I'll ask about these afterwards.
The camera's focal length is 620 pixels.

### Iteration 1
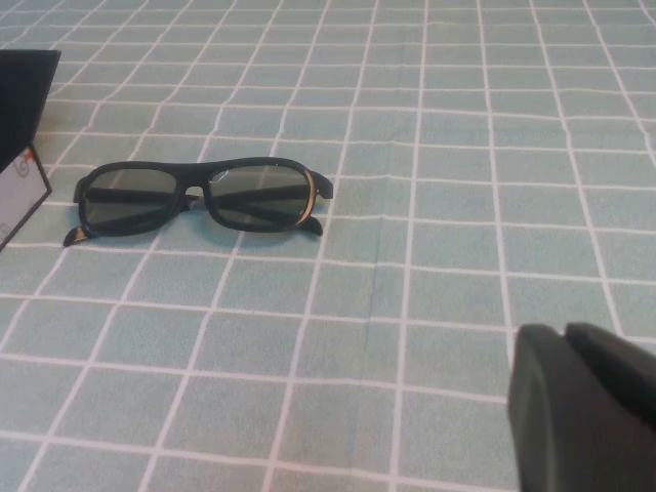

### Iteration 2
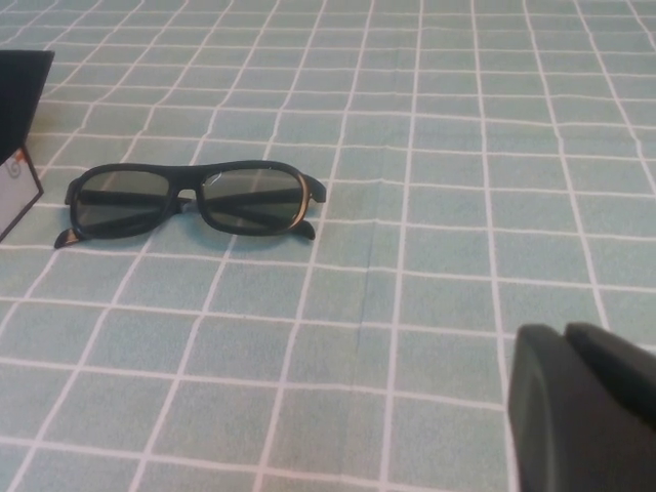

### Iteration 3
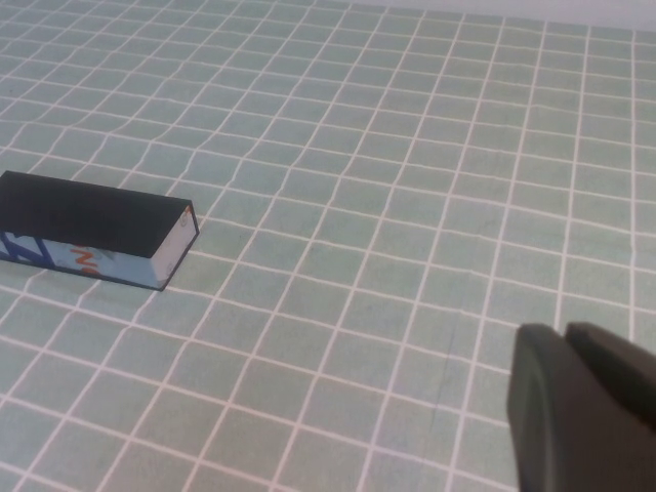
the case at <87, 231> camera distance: 47 centimetres
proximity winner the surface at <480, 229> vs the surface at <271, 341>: the surface at <271, 341>
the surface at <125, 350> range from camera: 45 centimetres
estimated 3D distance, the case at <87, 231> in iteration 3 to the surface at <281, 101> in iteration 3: 28 centimetres
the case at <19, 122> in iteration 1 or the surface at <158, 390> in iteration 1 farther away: the case at <19, 122> in iteration 1
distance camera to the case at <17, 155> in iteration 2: 38 centimetres
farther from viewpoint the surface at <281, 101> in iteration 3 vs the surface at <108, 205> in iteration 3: the surface at <281, 101> in iteration 3
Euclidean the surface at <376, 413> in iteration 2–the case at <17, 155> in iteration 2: 27 centimetres
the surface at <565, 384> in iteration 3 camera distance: 8 centimetres
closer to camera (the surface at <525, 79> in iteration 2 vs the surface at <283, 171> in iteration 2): the surface at <283, 171> in iteration 2
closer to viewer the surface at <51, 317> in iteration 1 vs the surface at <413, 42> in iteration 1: the surface at <51, 317> in iteration 1
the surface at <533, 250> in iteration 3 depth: 50 centimetres
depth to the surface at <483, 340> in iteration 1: 30 centimetres
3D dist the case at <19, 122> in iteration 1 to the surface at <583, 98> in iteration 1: 38 centimetres
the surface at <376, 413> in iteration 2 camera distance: 27 centimetres
